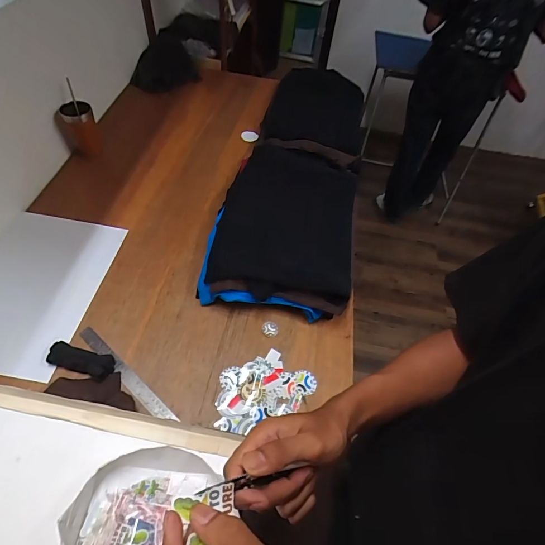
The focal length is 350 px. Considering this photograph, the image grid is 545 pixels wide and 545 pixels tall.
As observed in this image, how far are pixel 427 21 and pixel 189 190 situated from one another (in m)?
1.398

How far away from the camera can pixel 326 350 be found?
800mm

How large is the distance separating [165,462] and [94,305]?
445 mm

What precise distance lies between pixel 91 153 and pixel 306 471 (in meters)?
1.121

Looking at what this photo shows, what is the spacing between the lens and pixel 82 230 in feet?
2.993

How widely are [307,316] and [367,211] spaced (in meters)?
1.535

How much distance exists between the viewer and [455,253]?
2.234 metres

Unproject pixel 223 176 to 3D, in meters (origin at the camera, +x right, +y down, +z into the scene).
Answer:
(-0.152, -0.299, 1.081)

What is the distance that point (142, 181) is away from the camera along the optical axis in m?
1.001

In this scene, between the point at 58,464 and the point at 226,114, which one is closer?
the point at 58,464

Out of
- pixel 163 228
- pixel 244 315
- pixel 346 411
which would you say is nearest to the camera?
pixel 346 411

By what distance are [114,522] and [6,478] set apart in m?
0.160

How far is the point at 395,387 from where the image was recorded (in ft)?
1.296

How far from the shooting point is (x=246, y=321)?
32.07 inches

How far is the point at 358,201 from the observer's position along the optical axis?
2161 millimetres

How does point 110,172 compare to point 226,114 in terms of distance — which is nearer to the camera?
point 110,172

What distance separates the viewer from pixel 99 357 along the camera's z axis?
2.306 feet

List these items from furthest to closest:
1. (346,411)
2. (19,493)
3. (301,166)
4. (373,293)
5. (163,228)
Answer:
(373,293) > (301,166) > (163,228) > (19,493) > (346,411)

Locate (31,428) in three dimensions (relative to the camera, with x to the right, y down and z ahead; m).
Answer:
(-0.341, 0.221, 0.493)

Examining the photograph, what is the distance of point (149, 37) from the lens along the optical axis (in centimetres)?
141.5

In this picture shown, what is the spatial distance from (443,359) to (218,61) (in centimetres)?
150.0

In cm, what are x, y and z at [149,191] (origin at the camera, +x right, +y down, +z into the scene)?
(-34.6, -22.9, 98.1)
